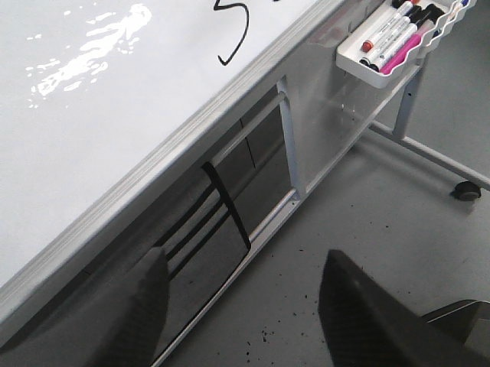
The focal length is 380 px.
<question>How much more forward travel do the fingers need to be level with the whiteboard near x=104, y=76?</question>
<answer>200mm from the fingertips.</answer>
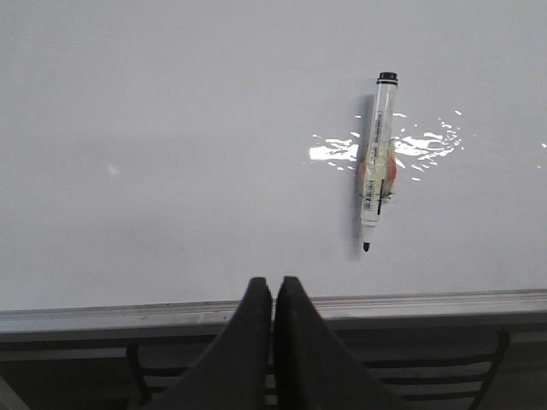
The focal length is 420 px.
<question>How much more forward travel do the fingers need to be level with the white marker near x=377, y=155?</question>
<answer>208mm from the fingertips.</answer>
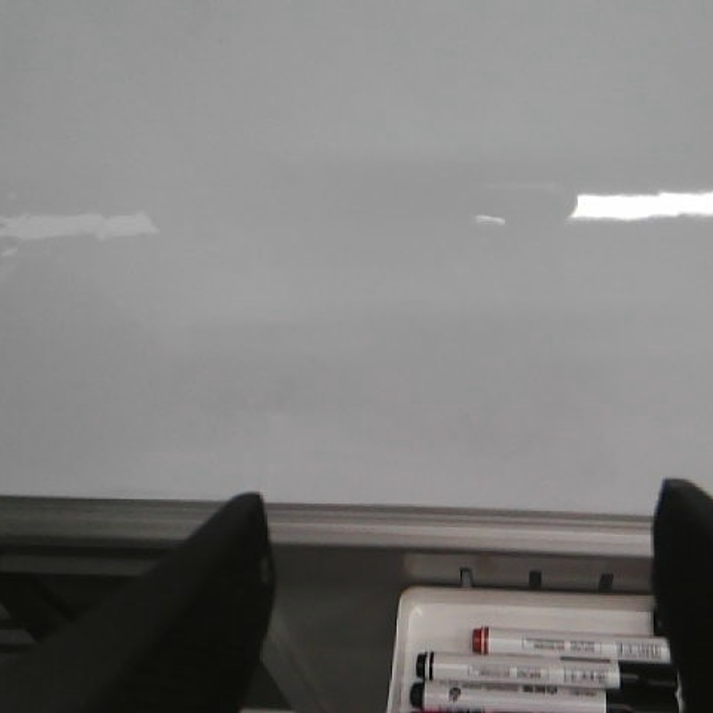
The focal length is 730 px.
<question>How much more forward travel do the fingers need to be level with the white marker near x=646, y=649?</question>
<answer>223mm from the fingertips.</answer>
